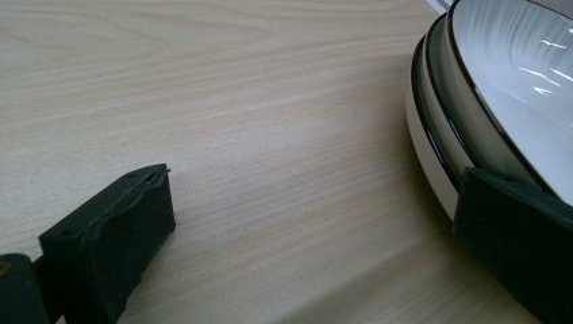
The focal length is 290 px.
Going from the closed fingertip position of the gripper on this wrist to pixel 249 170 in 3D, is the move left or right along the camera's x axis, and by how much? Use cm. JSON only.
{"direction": "left", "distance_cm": 2.4}

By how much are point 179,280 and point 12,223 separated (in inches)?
2.03

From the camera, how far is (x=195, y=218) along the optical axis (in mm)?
102

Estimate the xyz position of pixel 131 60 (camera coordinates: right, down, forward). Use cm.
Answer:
(-6.9, -4.6, 13.0)

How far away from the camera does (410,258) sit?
0.12 meters

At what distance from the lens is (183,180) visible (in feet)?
0.35

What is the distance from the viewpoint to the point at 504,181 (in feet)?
0.25

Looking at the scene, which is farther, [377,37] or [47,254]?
[377,37]

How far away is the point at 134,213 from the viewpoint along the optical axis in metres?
0.07

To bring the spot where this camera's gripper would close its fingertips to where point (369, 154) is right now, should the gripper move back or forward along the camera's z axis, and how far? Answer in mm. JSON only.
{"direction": "forward", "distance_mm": 25}

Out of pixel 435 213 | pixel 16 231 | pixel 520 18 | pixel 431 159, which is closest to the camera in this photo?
pixel 16 231

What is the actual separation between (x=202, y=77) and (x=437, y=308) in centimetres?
13.6

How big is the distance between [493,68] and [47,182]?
8.57 inches

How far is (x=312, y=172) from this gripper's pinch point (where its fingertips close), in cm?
1.2

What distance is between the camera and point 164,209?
0.261ft

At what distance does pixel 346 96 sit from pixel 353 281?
94 mm

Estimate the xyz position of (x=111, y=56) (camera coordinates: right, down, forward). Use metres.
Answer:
(-0.077, -0.047, 0.128)

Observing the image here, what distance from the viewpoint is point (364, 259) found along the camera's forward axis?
0.362ft

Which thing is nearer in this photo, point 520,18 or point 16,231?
point 16,231

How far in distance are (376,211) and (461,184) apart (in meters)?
0.04

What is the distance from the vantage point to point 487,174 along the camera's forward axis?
3.11 inches

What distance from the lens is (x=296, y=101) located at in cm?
14.4

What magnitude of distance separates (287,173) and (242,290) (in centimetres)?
4.8

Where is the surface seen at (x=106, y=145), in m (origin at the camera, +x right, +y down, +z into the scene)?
(-0.066, -0.006, 0.107)

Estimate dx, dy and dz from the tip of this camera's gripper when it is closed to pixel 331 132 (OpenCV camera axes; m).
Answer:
(0.012, -0.021, 0.026)

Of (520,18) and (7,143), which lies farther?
(520,18)

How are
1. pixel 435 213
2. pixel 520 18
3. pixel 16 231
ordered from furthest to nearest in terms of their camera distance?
1. pixel 520 18
2. pixel 435 213
3. pixel 16 231
